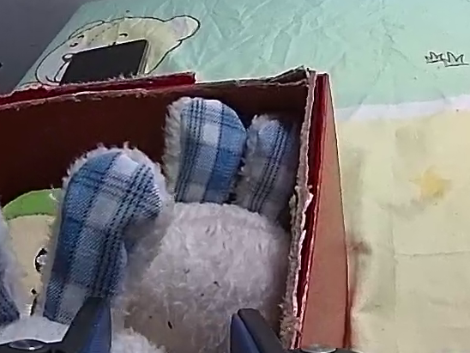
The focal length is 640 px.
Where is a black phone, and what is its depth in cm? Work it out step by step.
Position in the image: (116, 61)
Edges: (65, 68), (145, 56)
Apparent size = sqrt((145 - 65)**2 + (68 - 56)**2) = 81 px
Actual size ~ 7.3 cm
Distance from the camera = focal length * actual size / apparent size = 640 * 7.3 / 81 = 57.7 cm
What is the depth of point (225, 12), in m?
0.596
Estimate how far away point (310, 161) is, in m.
0.197
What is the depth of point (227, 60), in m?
0.525
